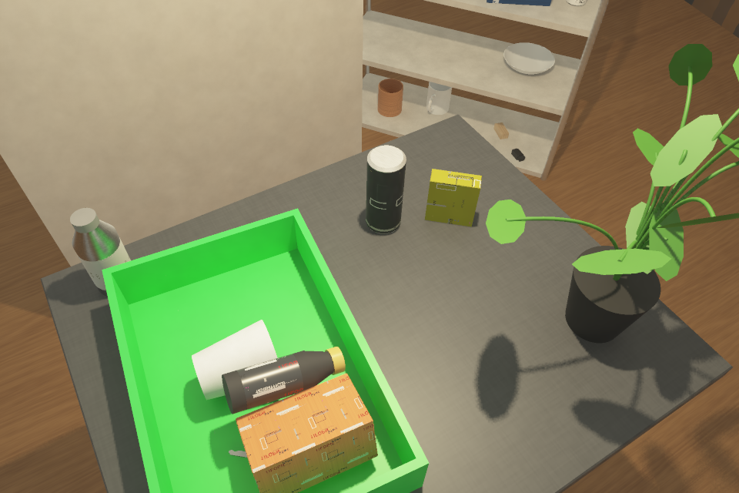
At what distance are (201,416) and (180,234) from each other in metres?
0.293

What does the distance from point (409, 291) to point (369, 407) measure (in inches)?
7.07

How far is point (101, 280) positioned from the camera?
0.764m

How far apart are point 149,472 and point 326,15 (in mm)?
937

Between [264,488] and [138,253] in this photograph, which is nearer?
[264,488]

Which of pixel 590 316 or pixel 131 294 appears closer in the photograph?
pixel 590 316

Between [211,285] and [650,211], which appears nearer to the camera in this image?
[650,211]

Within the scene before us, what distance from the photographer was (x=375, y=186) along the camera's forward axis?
2.621ft

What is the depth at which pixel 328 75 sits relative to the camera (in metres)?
1.301

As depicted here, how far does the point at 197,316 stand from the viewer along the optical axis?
2.540ft

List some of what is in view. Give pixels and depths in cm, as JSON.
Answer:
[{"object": "box", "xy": [308, 437], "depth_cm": 59.4}, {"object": "can", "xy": [385, 189], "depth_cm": 79.6}]

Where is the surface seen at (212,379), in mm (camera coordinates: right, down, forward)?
(-176, 149, 654)

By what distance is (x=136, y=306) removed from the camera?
2.567ft

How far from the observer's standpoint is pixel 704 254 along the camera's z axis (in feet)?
5.682

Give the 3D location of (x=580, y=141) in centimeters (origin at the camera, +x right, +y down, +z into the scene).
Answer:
(73.7, -36.8, 204.3)

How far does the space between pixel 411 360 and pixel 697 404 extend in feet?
3.445

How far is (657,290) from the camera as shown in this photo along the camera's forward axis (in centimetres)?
70.4

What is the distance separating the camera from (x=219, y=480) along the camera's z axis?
2.109 feet
